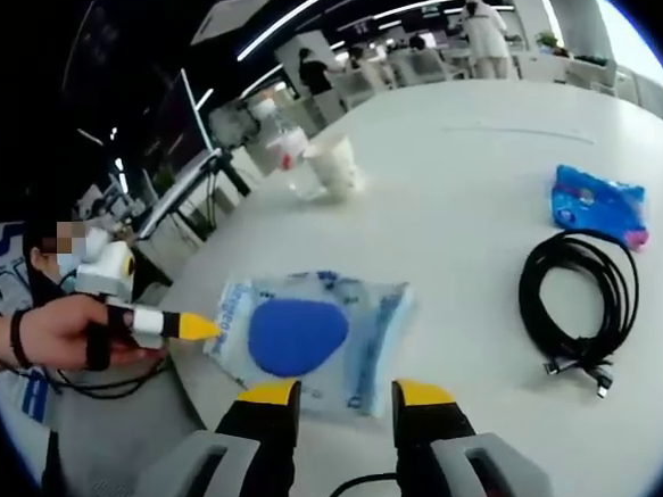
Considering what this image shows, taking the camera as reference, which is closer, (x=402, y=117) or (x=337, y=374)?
(x=337, y=374)

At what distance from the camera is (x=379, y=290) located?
193 millimetres

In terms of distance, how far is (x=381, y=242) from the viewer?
0.24 meters

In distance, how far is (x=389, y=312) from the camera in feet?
0.56

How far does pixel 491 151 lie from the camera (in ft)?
0.88

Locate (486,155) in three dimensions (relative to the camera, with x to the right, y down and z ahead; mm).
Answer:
(213, -135, 269)

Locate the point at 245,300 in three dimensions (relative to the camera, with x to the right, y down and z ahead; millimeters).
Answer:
(-97, 57, 255)

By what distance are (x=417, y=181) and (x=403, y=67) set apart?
273.7 cm

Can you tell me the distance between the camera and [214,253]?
43.8cm

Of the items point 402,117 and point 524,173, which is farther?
point 402,117

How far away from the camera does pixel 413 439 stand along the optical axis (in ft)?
0.18

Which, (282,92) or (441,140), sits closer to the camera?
(441,140)

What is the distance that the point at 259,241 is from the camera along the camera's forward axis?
36.9cm

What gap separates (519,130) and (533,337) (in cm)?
36.6

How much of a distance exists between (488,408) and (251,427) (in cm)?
13.0

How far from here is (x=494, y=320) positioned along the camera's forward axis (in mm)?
134

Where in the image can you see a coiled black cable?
(579,301)

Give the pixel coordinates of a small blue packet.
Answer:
(599, 201)

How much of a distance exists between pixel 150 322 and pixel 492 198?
0.37 meters
